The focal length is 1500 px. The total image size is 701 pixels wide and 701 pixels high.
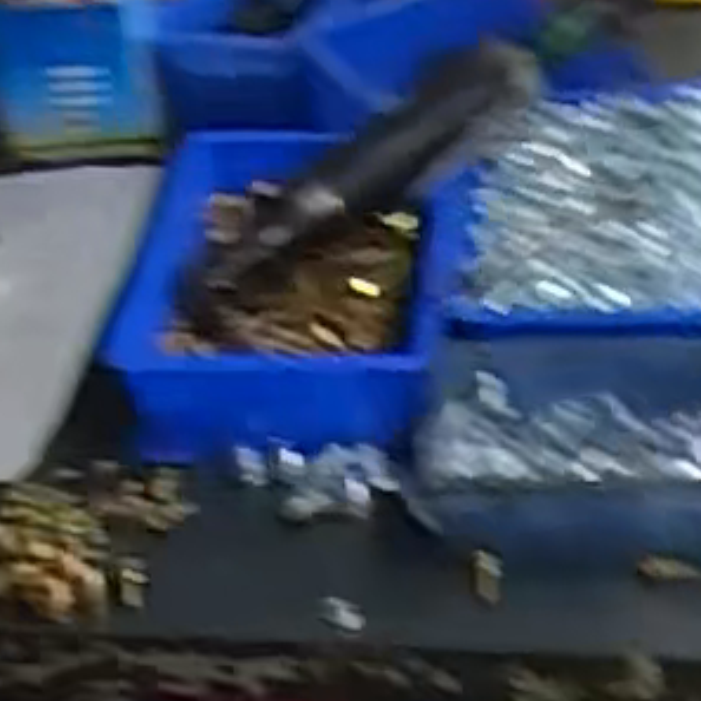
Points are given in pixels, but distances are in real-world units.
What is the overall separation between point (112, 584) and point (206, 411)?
9.2cm

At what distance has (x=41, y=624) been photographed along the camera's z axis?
0.625 m

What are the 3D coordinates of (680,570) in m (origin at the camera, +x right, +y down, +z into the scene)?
(0.135, 0.090, 0.611)

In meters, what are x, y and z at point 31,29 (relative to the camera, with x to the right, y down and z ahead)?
(-0.187, -0.188, 0.896)

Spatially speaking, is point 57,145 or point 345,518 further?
point 57,145

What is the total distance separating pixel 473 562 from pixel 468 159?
0.229m

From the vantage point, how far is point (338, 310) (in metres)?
0.769

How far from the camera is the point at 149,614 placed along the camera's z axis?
62.9 centimetres

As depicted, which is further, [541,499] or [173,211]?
[173,211]

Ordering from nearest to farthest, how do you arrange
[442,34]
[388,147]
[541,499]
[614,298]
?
[541,499]
[614,298]
[388,147]
[442,34]

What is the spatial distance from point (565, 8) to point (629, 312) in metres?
0.203

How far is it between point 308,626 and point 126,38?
1.547ft

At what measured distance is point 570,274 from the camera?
69.9 centimetres

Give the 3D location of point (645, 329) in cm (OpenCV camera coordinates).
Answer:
(13.1, -0.9, 66.9)

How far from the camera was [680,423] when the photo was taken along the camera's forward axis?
0.663 metres

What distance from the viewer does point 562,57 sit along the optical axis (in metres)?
0.787

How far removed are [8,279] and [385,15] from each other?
0.269 meters

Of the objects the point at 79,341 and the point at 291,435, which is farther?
the point at 79,341

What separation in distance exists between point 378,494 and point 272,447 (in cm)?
5.7

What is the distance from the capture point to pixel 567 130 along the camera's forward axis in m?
0.782

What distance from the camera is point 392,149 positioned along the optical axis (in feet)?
2.491

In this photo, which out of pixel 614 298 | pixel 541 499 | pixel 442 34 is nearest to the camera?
pixel 541 499

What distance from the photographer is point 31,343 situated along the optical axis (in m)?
0.810
